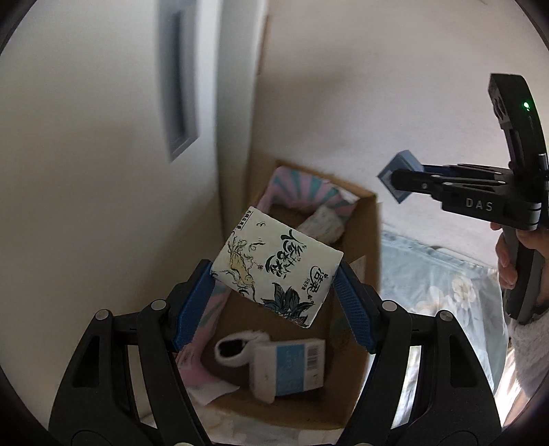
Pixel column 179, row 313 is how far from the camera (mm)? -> 68 mm
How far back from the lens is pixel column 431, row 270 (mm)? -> 366 mm
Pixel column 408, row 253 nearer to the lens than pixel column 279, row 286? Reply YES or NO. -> NO
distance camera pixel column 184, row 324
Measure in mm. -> 68 mm
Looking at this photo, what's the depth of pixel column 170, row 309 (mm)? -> 70 mm
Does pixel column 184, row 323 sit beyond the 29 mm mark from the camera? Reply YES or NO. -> YES
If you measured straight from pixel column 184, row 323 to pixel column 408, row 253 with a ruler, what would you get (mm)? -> 440 mm
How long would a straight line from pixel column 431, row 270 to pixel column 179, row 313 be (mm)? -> 494 mm
